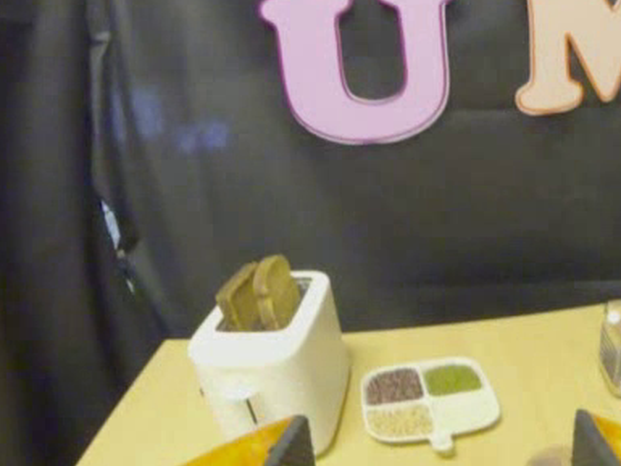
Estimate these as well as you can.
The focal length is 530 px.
What depth does the camera see the spot at pixel x=226, y=297 at? No need to be exact. Don't use digits. -> Twenty-two inches.
Estimate the distance from the camera to the spot at pixel x=115, y=245. No need to be exact. Don't use digits. -> Thirty-six inches.
How far apart, point to point, are the spot at pixel x=226, y=297 and the spot at pixel x=47, y=162? No need to be exact. Don't use digits. -> Eighteen inches.
